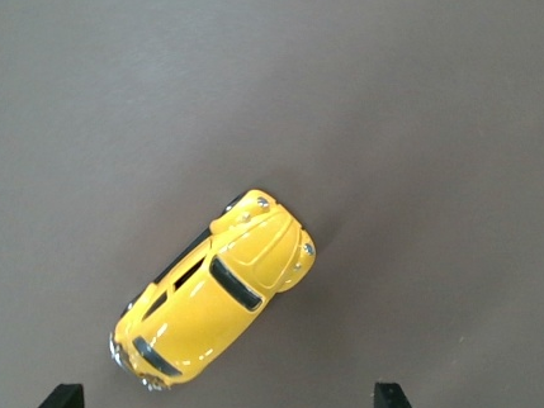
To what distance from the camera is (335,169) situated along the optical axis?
0.232m

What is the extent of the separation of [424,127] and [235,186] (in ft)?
0.304

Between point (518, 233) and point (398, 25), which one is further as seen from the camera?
point (518, 233)

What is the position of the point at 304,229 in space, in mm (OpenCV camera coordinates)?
(15, 12, 222)

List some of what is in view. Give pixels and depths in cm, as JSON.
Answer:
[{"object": "yellow beetle car", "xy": [213, 289], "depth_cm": 20.3}]

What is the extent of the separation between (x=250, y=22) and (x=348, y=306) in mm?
142

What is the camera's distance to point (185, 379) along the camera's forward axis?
0.712ft

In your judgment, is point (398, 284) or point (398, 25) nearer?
point (398, 25)

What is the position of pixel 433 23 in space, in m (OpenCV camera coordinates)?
(0.073, -0.082, 0.223)

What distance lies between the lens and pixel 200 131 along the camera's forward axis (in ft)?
0.733

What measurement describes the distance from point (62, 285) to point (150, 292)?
46mm

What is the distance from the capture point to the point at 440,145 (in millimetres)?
234

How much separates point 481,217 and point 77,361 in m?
0.211

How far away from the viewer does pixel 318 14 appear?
219mm

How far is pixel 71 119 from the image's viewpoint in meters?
0.218

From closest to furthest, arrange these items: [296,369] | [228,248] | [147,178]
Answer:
[228,248], [147,178], [296,369]

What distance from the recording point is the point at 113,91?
0.713 ft

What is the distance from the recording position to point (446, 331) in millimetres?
252
